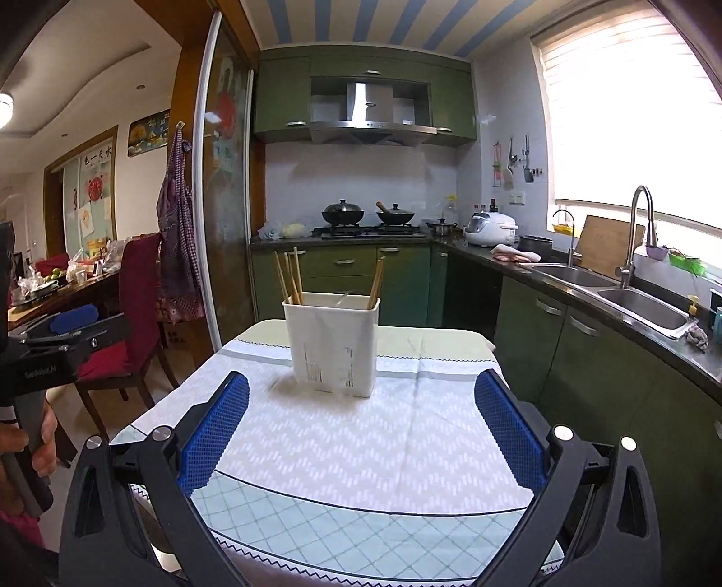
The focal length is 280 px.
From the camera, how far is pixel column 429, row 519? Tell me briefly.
Approximately 22.3 cm.
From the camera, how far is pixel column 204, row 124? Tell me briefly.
Estimated at 98.8 cm.
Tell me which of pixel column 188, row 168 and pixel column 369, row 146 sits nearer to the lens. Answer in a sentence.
The nearer one is pixel column 188, row 168.
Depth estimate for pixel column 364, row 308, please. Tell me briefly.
About 43.8 cm.
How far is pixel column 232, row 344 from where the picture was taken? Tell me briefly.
Depth: 61.3 cm.
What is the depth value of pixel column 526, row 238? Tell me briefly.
124.7 cm from the camera.
